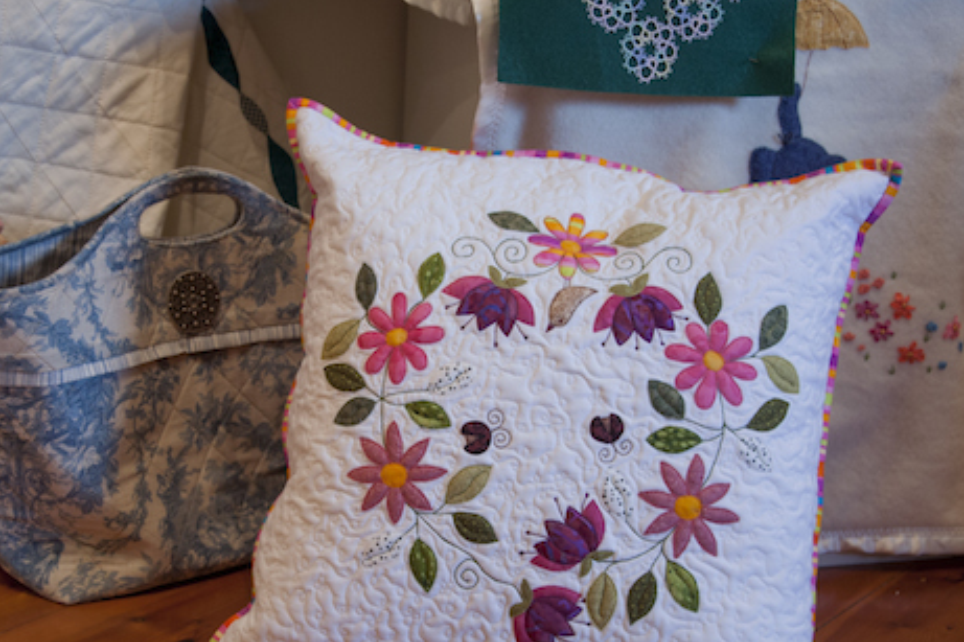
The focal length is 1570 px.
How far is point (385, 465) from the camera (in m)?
1.130
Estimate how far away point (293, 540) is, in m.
1.148
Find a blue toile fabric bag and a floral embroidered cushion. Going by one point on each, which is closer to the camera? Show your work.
Blue toile fabric bag: pixel (132, 390), depth ≈ 129.0 cm
Floral embroidered cushion: pixel (557, 433), depth ≈ 111.4 cm
Depths: 111.4 < 129.0
Answer: floral embroidered cushion
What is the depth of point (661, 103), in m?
1.278
